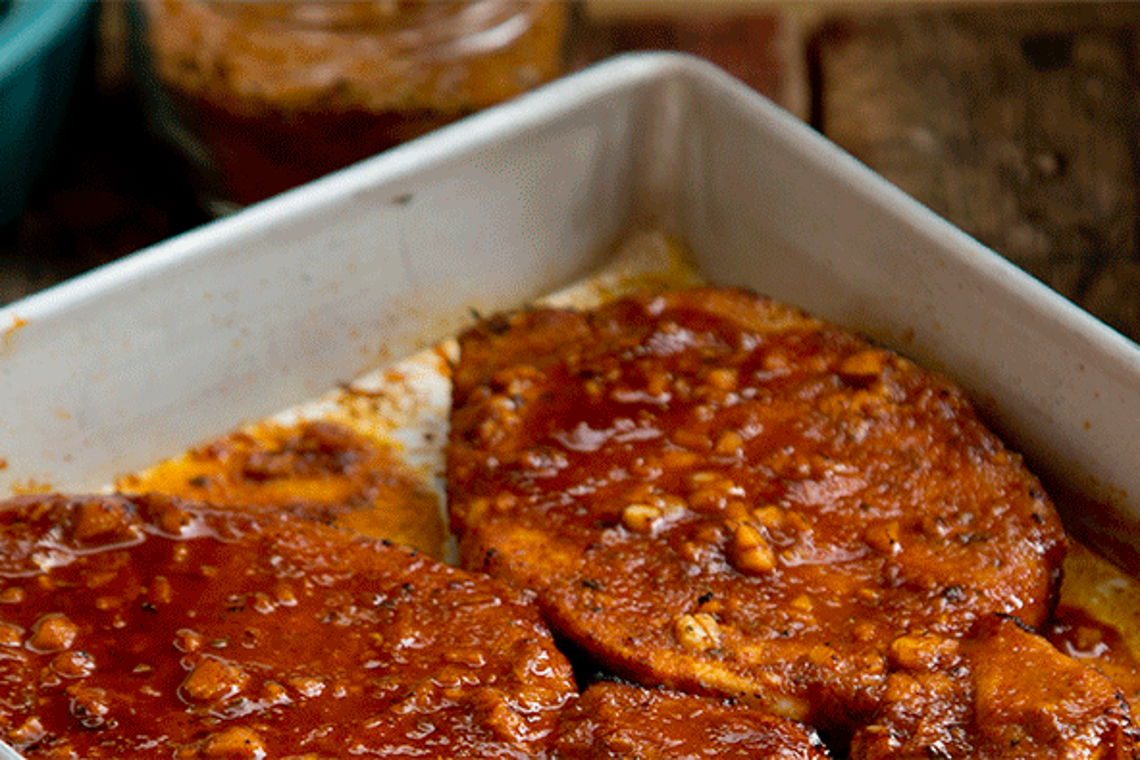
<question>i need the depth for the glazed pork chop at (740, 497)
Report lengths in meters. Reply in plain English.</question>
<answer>The glazed pork chop at (740, 497) is at a depth of 0.512 m.</answer>
